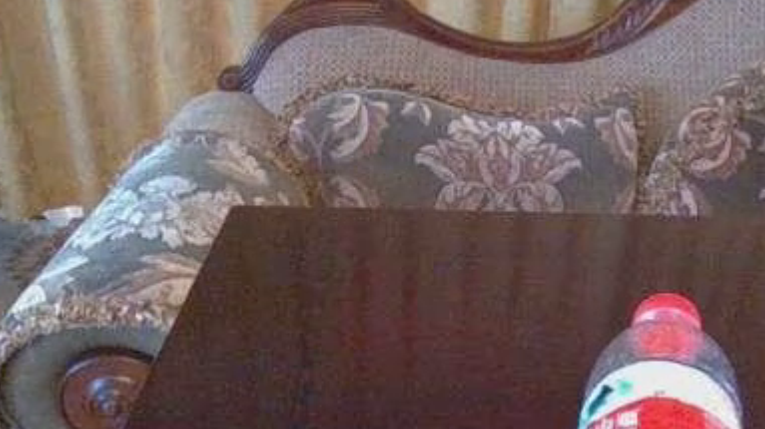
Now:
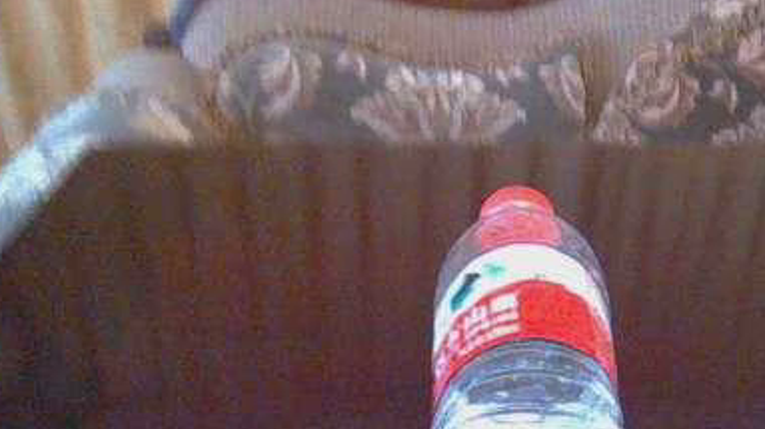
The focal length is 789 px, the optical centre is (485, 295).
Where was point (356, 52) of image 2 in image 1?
[421, 101]
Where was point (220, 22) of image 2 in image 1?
[293, 70]
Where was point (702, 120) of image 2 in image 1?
[752, 173]
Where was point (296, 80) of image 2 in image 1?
[365, 127]
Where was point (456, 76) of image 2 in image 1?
[515, 126]
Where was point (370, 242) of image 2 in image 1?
[500, 314]
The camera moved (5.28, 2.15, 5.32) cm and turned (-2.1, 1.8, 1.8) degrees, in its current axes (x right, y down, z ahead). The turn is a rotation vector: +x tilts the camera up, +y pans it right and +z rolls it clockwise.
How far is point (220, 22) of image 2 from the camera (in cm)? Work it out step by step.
Same point in image 1: (293, 70)
Lens distortion: small
With the camera's turn undone = (293, 70) rotated by (2.1, -1.8, -1.8) degrees = (257, 43)
Shift in x = 257 − 220 = 37 px
Pixels from centre = 257 − 485 = -228 px
Depth = (focal length × move right − pixels from centre × move ahead) / shift = (789 × 5.28 − (-228) × 5.32) / 37 = (4165.92 − (-1212.96)) / 37 = 5378.88 / 37 = 145.4 cm
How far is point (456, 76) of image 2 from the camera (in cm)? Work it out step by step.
Same point in image 1: (515, 126)
Lens distortion: small
With the camera's turn undone = (515, 126) rotated by (2.1, -1.8, -1.8) degrees = (485, 95)
Shift in x = 485 − 456 = 29 px
Pixels from centre = 485 − 485 = 0 px
Depth = (focal length × move right − pixels from centre × move ahead) / shift = (789 × 5.28 − 0 × 5.32) / 29 = (4165.92 − 0) / 29 = 4165.92 / 29 = 143.7 cm
